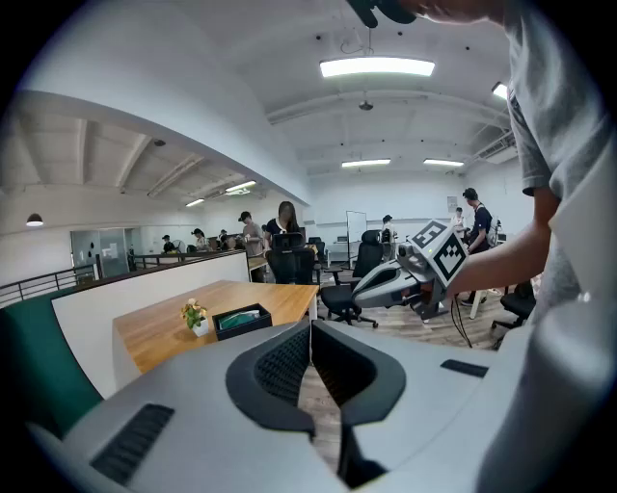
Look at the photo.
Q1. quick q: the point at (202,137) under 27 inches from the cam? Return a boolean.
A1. False

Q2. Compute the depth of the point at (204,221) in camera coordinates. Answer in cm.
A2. 590.2 centimetres

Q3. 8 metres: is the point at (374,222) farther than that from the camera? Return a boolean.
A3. False

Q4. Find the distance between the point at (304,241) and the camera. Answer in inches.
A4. 58.1 inches

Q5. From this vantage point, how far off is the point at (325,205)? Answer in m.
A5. 4.801 metres

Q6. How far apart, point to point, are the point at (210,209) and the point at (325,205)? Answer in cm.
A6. 523.3 centimetres

